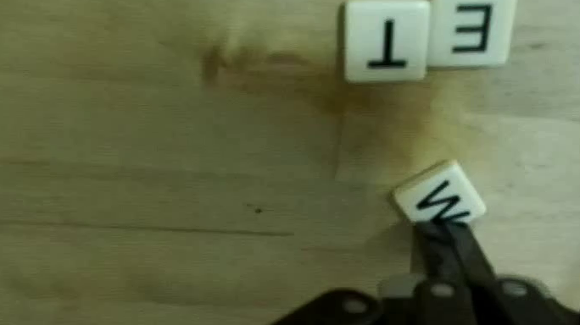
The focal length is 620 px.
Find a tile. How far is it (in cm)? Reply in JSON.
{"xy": [387, 24], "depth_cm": 13.7}
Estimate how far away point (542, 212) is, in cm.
17.6
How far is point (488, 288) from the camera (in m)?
0.128
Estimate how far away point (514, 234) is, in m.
0.180
